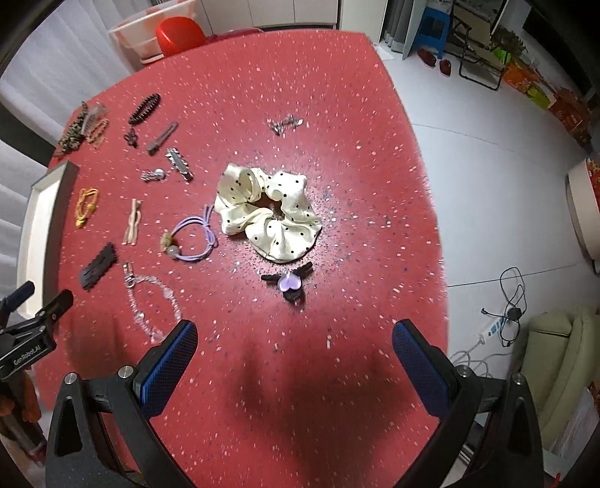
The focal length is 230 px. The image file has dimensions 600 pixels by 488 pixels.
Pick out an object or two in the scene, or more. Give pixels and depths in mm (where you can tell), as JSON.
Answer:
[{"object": "black spiral hair tie", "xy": [144, 109]}, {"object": "purple heart", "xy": [289, 283], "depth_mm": 181}, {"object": "silver barrette", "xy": [180, 165], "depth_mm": 225}, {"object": "cream dotted scrunchie", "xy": [268, 214], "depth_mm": 191}]

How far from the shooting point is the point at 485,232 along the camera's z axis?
2.430 ft

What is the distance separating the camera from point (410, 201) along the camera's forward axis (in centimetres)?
21.2

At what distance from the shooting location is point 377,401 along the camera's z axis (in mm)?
182

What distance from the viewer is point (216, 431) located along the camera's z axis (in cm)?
18.3

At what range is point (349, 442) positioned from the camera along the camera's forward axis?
0.174 metres

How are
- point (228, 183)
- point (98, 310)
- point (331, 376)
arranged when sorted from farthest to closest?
point (98, 310), point (331, 376), point (228, 183)

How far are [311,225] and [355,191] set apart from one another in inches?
2.40

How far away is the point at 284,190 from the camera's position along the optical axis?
6.97 inches

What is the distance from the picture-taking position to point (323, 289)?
0.666 feet

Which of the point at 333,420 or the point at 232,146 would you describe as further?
the point at 232,146

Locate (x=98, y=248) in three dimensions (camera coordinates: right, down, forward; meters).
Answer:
(-0.258, -0.011, 0.225)

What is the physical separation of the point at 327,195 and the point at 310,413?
21.1cm

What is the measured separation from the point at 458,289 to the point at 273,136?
855 mm

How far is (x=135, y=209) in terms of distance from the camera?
0.224 m

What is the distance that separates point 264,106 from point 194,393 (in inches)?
13.26

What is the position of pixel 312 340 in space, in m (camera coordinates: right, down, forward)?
(0.016, 0.074, 0.196)

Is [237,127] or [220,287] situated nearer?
[220,287]
